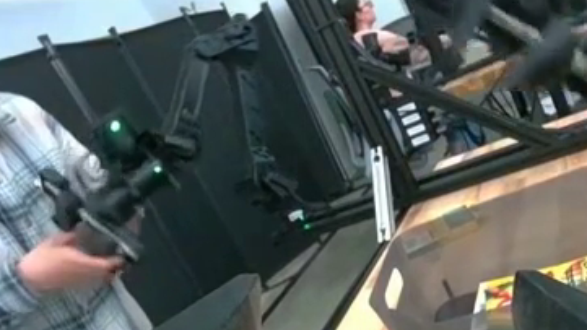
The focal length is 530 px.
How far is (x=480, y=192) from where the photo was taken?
2.280 feet

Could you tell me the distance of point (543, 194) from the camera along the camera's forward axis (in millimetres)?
417

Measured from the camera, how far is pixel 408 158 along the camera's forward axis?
0.788 meters

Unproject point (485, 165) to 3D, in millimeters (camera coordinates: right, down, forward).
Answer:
(278, 0, 749)

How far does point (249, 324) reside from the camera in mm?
90

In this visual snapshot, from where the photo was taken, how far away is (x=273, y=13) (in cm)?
367.3

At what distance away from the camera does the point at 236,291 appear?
0.095 m

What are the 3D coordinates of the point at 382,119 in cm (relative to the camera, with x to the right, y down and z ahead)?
(12.4, -6.2, 73.2)

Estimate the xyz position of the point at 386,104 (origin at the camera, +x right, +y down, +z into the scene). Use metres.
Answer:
(0.129, -0.082, 0.735)

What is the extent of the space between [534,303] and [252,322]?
0.053m

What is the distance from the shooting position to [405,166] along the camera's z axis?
75.5 centimetres

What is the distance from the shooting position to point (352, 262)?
0.674 metres

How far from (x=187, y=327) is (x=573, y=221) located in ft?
1.352

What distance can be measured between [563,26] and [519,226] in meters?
0.163

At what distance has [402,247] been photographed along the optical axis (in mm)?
462

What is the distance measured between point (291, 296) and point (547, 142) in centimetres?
39.3

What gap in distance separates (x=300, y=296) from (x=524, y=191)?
328mm
